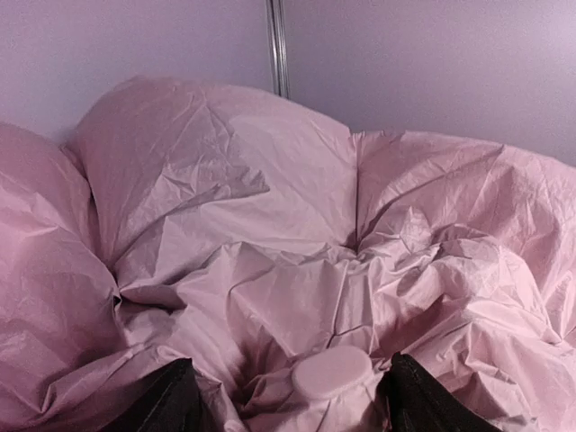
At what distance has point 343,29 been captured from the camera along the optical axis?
0.616 metres

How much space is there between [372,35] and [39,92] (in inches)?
24.60

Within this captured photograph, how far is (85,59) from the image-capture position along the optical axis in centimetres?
35.5

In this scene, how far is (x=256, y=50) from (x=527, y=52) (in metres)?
0.586

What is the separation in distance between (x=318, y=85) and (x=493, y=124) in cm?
40.6

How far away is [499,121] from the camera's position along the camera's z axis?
1.715ft

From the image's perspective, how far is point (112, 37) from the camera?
37.9 centimetres

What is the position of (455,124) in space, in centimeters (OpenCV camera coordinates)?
(34.5, -19.0, 57.7)

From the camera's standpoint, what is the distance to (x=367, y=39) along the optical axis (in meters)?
0.599

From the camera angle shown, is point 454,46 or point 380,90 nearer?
point 454,46

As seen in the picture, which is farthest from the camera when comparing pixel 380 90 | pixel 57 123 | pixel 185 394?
pixel 380 90

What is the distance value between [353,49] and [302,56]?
0.129 meters

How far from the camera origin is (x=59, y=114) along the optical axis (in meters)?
0.347

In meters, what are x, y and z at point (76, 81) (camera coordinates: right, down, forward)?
(-0.302, -0.193, 0.355)

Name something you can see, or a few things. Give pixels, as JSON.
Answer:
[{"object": "round cap", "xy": [331, 371]}]

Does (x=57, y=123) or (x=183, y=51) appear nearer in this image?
(x=57, y=123)

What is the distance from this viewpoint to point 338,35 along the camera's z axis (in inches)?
24.77

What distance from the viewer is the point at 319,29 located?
2.115 ft
